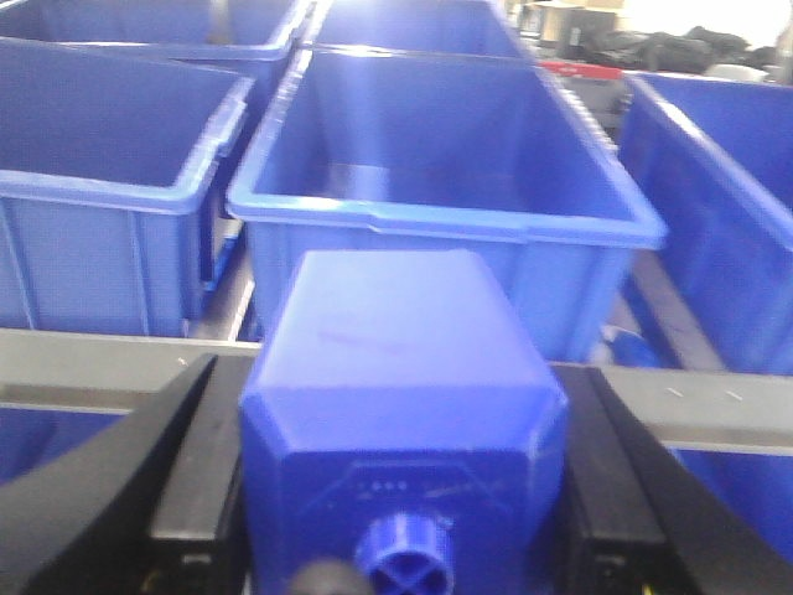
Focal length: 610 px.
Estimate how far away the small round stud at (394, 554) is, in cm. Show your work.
Actual size ≈ 1.3 cm
Endpoints: (354, 554), (452, 554)
Size in pixels = 452 − 354 = 98 px
Distance from the camera = focal length × actual size / size in pixels = 610 × 1.3 / 98 = 8.1 cm
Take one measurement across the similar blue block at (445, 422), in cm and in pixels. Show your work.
Actual size ≈ 4.3 cm
Endpoints: (240, 422), (565, 422)
Size in pixels = 565 − 240 = 325 px
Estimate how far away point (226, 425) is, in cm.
9.6
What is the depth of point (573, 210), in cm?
66.2
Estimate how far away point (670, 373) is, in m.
0.581
